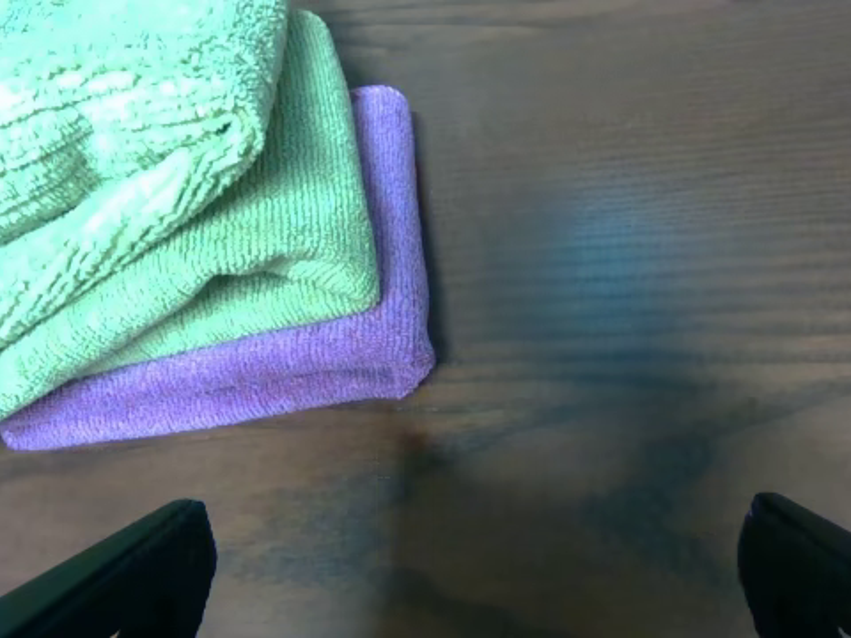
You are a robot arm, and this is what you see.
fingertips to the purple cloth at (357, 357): 8 cm
